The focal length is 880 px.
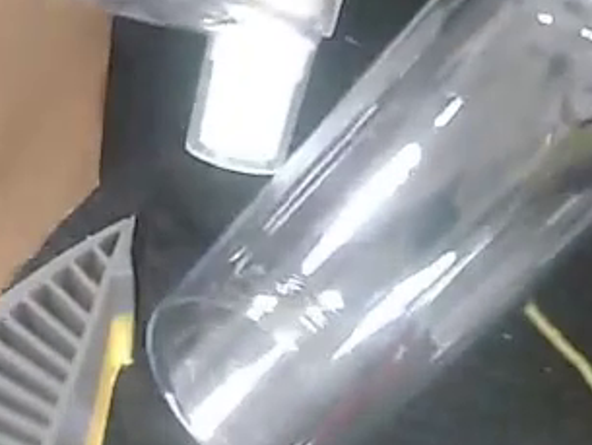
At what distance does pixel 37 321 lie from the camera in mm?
109

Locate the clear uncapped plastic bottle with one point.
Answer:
(453,173)

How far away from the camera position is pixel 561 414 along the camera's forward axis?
7.12 inches

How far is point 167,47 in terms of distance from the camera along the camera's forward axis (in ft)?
0.567

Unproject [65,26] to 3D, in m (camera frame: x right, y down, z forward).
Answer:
(-0.040, -0.034, 0.149)

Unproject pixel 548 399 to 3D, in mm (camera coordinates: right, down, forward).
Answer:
(48, 34, 180)

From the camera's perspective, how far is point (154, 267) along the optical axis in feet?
0.619

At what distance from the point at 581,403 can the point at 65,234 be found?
0.361 feet

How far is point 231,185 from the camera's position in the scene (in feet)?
0.586

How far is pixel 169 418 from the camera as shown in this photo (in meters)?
0.200

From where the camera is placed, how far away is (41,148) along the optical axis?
0.150 m

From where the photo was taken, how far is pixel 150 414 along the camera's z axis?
200 mm
